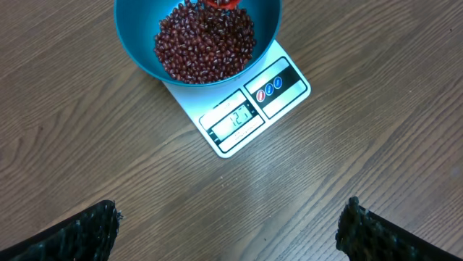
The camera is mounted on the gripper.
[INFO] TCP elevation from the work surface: 21.7 cm
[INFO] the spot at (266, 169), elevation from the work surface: 0.0 cm
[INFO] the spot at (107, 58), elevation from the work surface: 0.0 cm
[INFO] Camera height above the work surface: 31.6 cm
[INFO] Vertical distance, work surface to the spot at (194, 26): 4.9 cm
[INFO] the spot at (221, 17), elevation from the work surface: 4.7 cm
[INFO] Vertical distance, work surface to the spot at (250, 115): 1.8 cm
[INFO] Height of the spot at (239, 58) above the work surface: 5.1 cm
